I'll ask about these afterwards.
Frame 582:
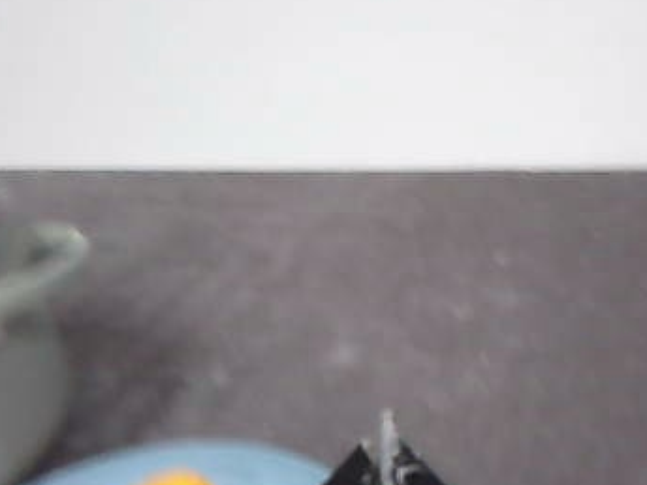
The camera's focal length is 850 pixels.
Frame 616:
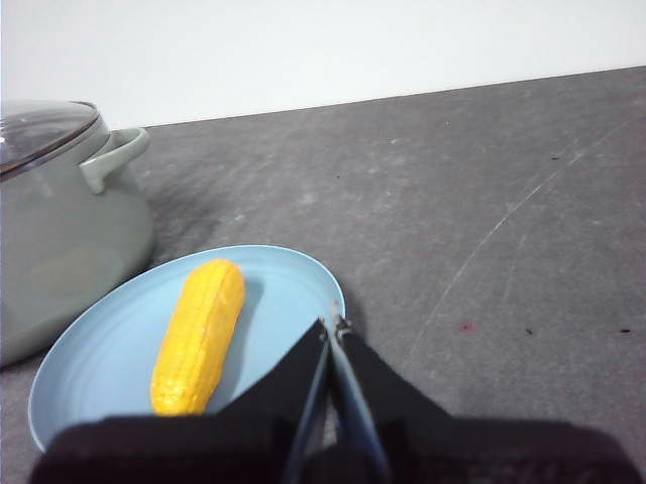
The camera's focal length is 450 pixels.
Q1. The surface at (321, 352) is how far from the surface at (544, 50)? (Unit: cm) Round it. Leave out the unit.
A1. 70

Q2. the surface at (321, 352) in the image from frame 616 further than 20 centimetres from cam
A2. nope

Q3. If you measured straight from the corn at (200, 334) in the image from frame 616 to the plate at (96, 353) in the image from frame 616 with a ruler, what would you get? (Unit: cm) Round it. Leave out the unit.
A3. 10

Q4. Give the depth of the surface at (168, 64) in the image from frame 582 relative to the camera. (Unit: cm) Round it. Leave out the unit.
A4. 84

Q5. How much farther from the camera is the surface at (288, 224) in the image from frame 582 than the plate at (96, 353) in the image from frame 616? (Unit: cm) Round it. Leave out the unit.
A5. 40

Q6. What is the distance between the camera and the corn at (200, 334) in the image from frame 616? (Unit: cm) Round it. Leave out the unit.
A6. 28

